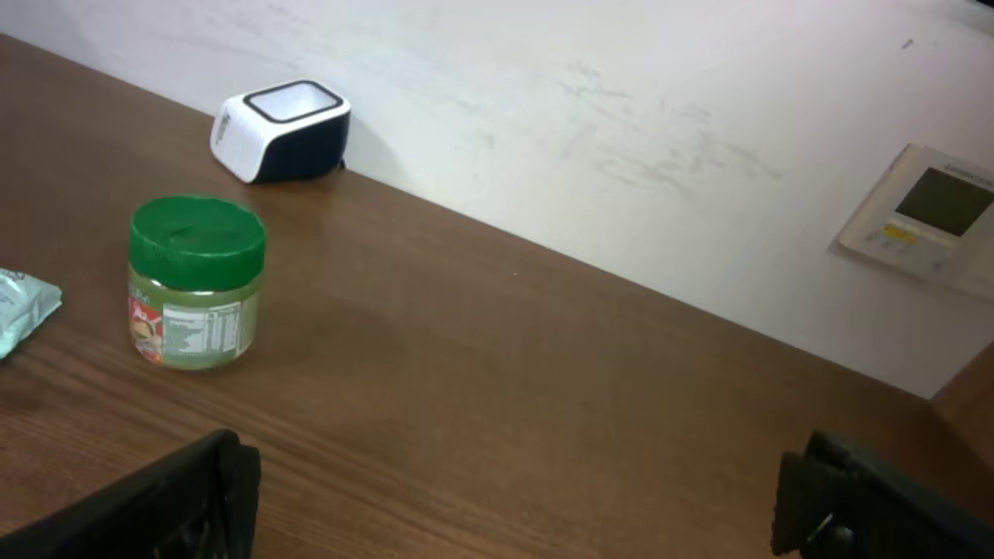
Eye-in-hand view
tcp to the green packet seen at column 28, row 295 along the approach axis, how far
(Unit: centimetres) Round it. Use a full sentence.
The approach depth from the fingertips to the green packet seen at column 28, row 295 is about 17 centimetres.
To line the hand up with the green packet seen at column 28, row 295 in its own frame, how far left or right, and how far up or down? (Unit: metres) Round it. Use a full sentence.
Aligning the claw with the green packet seen at column 28, row 295 in the gripper's own frame takes 0.25 metres left and 0.05 metres down.
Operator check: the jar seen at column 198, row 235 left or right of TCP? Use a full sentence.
To bring the tool in line with the jar seen at column 198, row 235, nudge it left.
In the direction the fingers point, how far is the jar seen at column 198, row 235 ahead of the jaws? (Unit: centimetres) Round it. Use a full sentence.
For the fingertips to be even with the jar seen at column 198, row 235, the arm must advance 18 centimetres.
